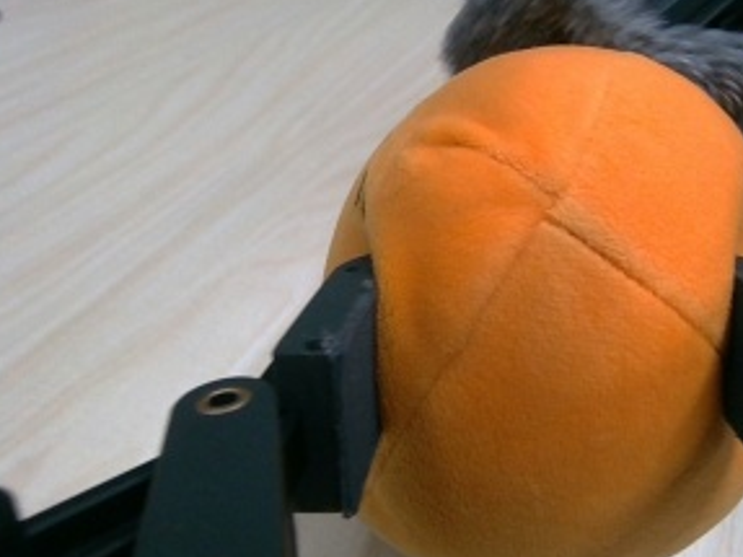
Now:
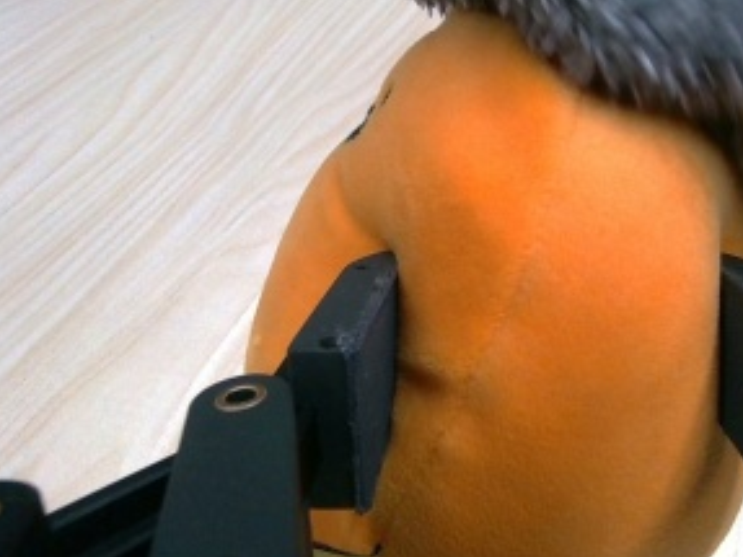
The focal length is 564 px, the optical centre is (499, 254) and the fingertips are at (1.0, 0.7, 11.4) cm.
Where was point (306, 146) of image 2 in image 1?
[336, 175]
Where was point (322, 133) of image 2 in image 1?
[351, 165]
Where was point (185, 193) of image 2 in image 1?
[215, 203]
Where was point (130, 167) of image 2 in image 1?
[161, 172]
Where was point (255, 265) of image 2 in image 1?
[281, 281]
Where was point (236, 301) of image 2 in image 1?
[264, 312]
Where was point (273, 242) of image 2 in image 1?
[300, 261]
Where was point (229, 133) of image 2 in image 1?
[261, 153]
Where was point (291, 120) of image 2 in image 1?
[322, 149]
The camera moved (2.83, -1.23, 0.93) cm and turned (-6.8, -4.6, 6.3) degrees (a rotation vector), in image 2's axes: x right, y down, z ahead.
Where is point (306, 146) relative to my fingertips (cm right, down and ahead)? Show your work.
Match in image 1: (336, 175)
Lens distortion: small
Corrected for the turn = (336, 175) rotated by (6.8, 4.6, -6.3) degrees = (370, 124)
Parallax in x = 370 − 306 = 64 px
Pixels from centre = 370 − 499 = -129 px
Depth = (focal length × move right − pixels from centre × move ahead) ÷ parallax = (564 × 2.83 − (-129) × 0.93) ÷ 64 = (1596.12 − (-119.97)) ÷ 64 = 1716.09 ÷ 64 = 26.8 cm
Right of the camera = (x − centre x) × depth ÷ focal length = (306 − 499) × 26.8 ÷ 564 = -9.2 cm
Down from the camera = (y − centre y) × depth ÷ focal length = (146 − 254) × 26.8 ÷ 564 = -5.1 cm
Offset = (right, down, depth) − fingertips = (-9.2, -5.1, 26.8) − (1.0, 0.7, 11.4) = (-10.2, -5.8, 15.4) cm
Between the fingers? no
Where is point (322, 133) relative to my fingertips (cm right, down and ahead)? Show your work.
Match in image 1: (351, 165)
Lens distortion: small
Corrected for the turn = (351, 165) rotated by (6.8, 4.6, -6.3) degrees = (383, 112)
Parallax in x = 383 − 322 = 61 px
Pixels from centre = 383 − 499 = -116 px
Depth = (focal length × move right − pixels from centre × move ahead) ÷ parallax = (564 × 2.83 − (-116) × 0.93) ÷ 61 = (1596.12 − (-107.88)) ÷ 61 = 1704 ÷ 61 = 27.9 cm
Right of the camera = (x − centre x) × depth ÷ focal length = (322 − 499) × 27.9 ÷ 564 = -8.8 cm
Down from the camera = (y − centre y) × depth ÷ focal length = (133 − 254) × 27.9 ÷ 564 = -6.0 cm
Offset = (right, down, depth) − fingertips = (-8.8, -6.0, 27.9) − (1.0, 0.7, 11.4) = (-9.8, -6.7, 16.5) cm
Between the fingers? no
